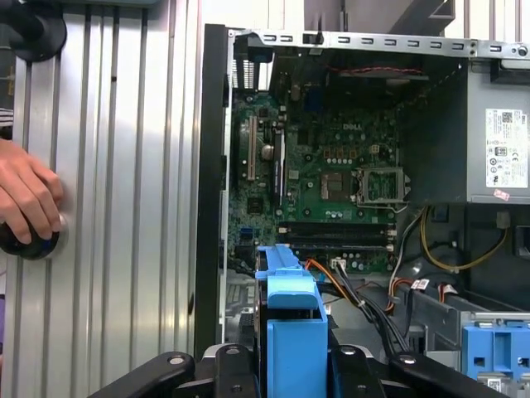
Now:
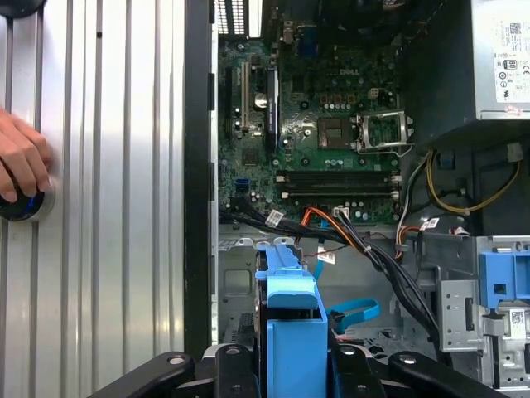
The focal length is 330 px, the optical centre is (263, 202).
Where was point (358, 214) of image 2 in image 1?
[354, 264]
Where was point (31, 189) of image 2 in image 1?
[46, 232]
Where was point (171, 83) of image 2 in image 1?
[182, 129]
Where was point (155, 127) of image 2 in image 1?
[165, 171]
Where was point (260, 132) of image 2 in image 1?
[265, 182]
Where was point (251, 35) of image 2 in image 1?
[259, 88]
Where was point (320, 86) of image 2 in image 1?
[324, 140]
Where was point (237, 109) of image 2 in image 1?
[244, 160]
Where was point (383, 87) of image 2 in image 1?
[383, 142]
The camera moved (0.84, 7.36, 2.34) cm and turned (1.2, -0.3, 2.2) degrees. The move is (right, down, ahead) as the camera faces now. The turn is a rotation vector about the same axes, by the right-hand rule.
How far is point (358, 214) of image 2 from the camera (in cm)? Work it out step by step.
Same point in image 1: (354, 264)
Lens distortion: small
Corrected for the turn = (354, 264) rotated by (-1.2, 0.3, -2.2) degrees = (359, 268)
Parallax in y = 268 - 214 = 54 px
Pixels from centre = 268 - 202 = 66 px
Depth = (focal length · move down - pixels from centre · move ahead) / parallax = (330 · 7.36 - 66 · 2.34) / 54 = (2428.8 - 154.44) / 54 = 2274.36 / 54 = 42.1 cm
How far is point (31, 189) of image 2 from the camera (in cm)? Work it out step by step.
Same point in image 1: (46, 232)
Lens distortion: small
Corrected for the turn = (46, 232) rotated by (-1.2, 0.3, -2.2) degrees = (49, 247)
Parallax in y = 247 - 189 = 58 px
Pixels from centre = 247 - 202 = 45 px
Depth = (focal length · move down - pixels from centre · move ahead) / parallax = (330 · 7.36 - 45 · 2.34) / 58 = (2428.8 - 105.3) / 58 = 2323.5 / 58 = 40.1 cm
